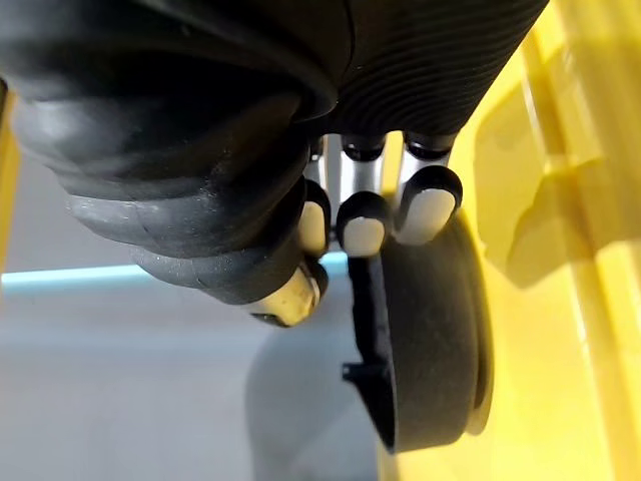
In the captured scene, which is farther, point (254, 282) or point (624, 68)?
point (624, 68)

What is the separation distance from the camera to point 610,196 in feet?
0.382

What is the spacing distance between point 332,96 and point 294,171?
1.7cm

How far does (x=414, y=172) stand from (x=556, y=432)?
15.2cm

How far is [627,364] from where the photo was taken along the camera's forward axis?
11.7 centimetres

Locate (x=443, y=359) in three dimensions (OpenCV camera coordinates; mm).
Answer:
(79, 64, 182)

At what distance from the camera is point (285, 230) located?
3.05 inches

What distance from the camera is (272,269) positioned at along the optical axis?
3.20 inches

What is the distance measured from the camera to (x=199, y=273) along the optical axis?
7.1cm

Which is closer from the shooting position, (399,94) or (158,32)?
(158,32)

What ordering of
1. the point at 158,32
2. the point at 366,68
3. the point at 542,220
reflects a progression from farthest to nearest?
the point at 542,220, the point at 366,68, the point at 158,32

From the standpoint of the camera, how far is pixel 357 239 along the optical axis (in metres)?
0.120

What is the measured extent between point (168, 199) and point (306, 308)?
7.8 cm

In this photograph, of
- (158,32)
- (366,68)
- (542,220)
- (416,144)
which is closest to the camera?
(158,32)

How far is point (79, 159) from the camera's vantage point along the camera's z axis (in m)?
0.045

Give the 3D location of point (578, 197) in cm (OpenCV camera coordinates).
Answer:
(11.7, -2.4, 13.2)

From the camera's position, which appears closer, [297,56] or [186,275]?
[297,56]

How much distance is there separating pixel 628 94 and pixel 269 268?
0.493 feet

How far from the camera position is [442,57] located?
0.218ft

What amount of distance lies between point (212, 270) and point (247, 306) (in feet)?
0.113

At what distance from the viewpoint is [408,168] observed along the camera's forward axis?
116mm

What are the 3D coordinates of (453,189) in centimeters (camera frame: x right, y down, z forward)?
(5.1, -2.3, 11.0)

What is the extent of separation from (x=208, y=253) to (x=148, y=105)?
31mm
